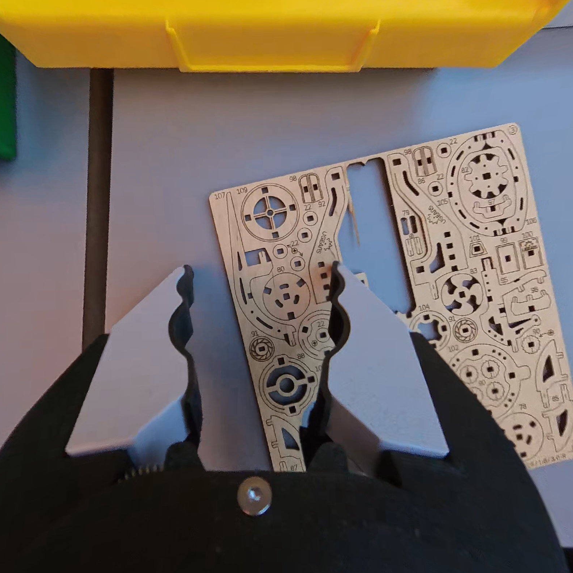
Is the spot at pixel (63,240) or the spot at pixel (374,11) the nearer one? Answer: the spot at pixel (374,11)
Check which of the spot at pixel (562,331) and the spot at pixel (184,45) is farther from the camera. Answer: the spot at pixel (562,331)
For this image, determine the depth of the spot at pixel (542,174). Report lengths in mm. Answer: 171 millimeters
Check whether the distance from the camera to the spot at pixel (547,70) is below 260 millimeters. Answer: yes
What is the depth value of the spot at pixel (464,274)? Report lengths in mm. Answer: 163 millimeters
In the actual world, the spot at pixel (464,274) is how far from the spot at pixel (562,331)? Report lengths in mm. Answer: 63 millimeters
